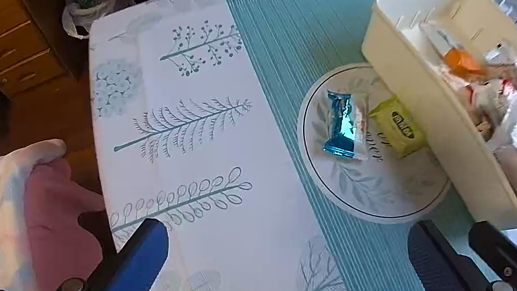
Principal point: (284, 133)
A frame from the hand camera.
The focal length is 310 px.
how far is the blue-foil snack from the camera along each axis (x right, y down, z forward)? give three numbers in cm.

(6.0, -1.5, 33.1)

camera frame is x right, y down, z forward. where is the yellow-green packet, in cm?

(13.6, -1.3, 34.6)

